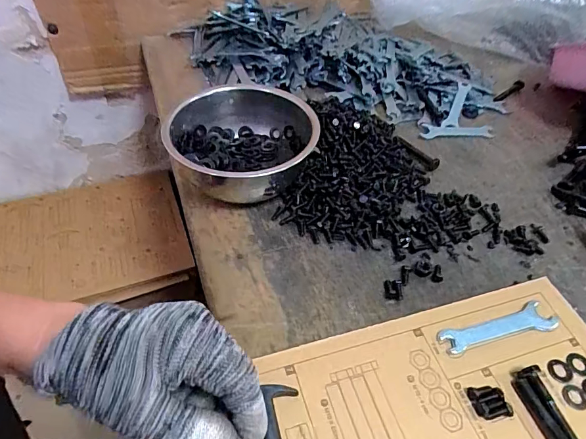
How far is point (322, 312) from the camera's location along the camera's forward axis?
0.39 meters

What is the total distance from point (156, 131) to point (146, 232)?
21.8cm

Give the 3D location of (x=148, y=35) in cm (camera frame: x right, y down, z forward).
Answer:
(-25.3, -32.2, 71.4)

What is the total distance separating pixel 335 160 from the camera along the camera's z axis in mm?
505

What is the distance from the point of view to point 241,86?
530mm

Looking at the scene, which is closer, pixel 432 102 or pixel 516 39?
pixel 432 102

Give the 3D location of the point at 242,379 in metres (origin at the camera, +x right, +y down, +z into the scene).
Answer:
(-0.027, 0.087, 0.223)

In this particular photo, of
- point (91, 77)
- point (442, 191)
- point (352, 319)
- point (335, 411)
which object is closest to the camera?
point (335, 411)

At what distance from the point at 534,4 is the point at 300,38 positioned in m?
0.41

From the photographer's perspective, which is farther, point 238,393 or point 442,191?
point 442,191

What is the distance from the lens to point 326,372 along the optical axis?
32.4 cm

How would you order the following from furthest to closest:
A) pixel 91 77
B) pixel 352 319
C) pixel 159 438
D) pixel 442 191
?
1. pixel 91 77
2. pixel 442 191
3. pixel 352 319
4. pixel 159 438

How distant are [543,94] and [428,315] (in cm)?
56.8

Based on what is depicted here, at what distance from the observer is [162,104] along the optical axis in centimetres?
68.9

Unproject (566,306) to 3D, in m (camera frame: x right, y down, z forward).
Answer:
(0.259, 0.082, 0.387)

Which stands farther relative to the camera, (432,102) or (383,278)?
(432,102)

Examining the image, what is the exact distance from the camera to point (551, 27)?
74.7 centimetres

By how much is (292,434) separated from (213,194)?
26.4cm

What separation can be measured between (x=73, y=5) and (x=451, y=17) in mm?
676

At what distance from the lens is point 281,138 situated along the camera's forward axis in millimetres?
539

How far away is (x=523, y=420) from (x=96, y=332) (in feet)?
1.03

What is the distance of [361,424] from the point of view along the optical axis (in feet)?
0.99

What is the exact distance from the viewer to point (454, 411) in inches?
12.39
